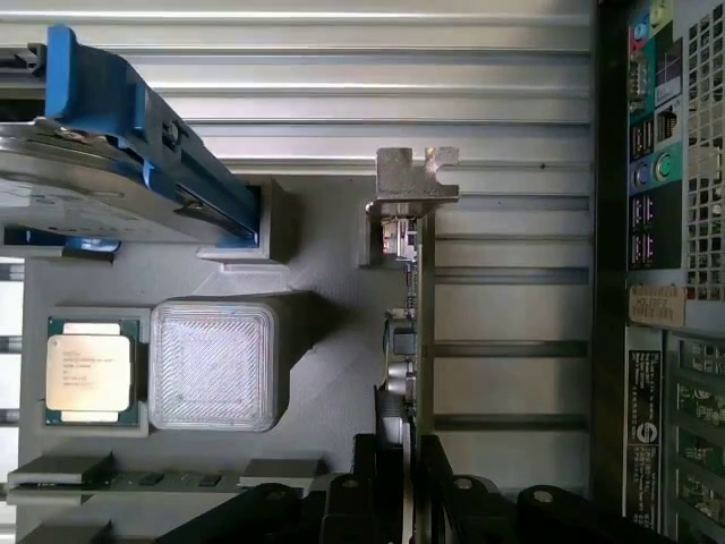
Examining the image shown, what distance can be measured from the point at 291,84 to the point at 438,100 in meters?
0.08

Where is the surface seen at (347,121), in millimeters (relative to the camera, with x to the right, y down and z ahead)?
(-8, -86, 245)

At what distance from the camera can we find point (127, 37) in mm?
247

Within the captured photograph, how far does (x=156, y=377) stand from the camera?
3.73 inches

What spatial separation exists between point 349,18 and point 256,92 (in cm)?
6.6

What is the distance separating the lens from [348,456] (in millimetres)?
234

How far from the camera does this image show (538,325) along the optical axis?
0.24 m

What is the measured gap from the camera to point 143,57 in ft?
0.81

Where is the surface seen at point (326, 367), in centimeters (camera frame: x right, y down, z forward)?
(-1.8, 4.8, 23.6)

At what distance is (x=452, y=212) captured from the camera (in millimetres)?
244

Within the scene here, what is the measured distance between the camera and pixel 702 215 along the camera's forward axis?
6.78 inches

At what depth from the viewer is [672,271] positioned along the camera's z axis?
18.8 centimetres

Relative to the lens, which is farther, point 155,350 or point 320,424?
point 320,424

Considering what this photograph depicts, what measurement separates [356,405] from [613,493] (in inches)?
5.32

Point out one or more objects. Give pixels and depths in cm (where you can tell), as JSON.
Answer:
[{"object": "grey moulded parts tray", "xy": [330, 283], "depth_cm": 23.7}, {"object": "square silver-lidded processor chip", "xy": [92, 370], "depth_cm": 22.0}, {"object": "thin green circuit-board gpu", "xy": [423, 330]}]

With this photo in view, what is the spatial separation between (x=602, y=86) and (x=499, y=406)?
0.571ft

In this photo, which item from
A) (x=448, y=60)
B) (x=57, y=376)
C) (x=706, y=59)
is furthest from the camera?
(x=448, y=60)

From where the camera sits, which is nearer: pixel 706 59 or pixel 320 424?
pixel 706 59
